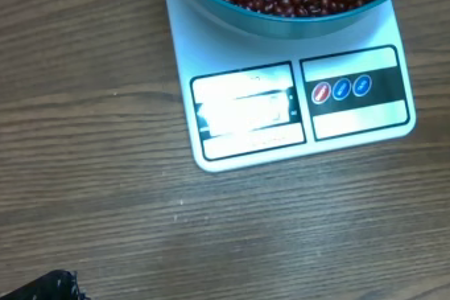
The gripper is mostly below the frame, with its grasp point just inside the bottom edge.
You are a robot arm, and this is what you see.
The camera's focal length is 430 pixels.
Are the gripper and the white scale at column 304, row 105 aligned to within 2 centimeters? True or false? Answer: False
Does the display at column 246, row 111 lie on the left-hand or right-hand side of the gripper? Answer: It's left for the display at column 246, row 111.
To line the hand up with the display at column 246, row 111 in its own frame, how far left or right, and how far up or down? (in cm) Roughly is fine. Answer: The in-plane displacement from the gripper axis to the display at column 246, row 111 amounts to 3 centimeters left and 3 centimeters down.
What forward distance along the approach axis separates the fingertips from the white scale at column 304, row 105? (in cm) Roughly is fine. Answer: I'd say 20 centimeters.
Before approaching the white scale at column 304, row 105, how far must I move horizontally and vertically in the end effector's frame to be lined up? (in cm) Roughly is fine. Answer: The alignment correction needed for the white scale at column 304, row 105 in gripper coordinates is 1 centimeter to the right and 3 centimeters down.
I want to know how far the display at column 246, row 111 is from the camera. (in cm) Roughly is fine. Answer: The camera is 28 centimeters from the display at column 246, row 111.
